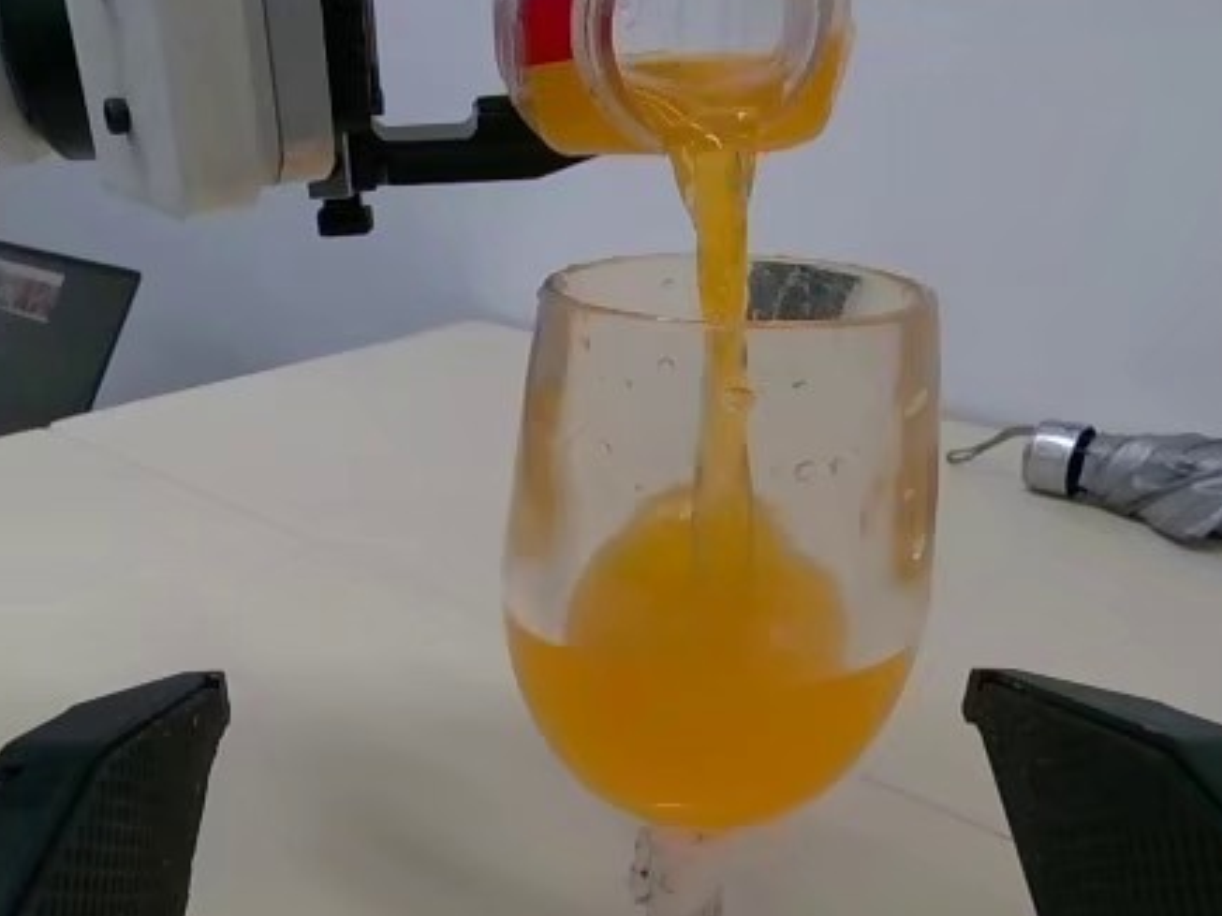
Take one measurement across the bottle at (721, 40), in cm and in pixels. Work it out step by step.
True span ≈ 5.3 cm
Opposite edges: (498, 40), (849, 40)
Apparent span = 849 - 498 = 351 px
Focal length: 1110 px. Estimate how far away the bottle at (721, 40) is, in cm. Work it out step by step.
Depth = focal length × true span / apparent span = 1110 × 5.3 / 351 = 16.8 cm
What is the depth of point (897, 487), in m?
0.165
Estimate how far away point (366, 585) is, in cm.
46.7
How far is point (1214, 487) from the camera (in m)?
0.483
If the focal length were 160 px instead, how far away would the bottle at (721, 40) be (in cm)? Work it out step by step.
Depth = focal length × true span / apparent span = 160 × 5.3 / 351 = 2.4 cm
